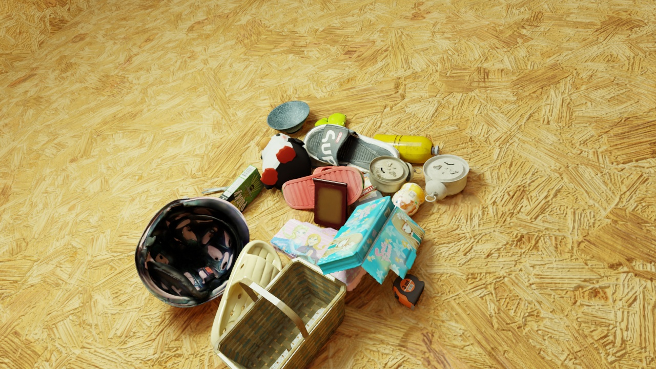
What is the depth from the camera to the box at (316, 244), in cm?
103.0
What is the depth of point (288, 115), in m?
1.41
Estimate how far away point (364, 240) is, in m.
0.90
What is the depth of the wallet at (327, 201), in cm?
111.6
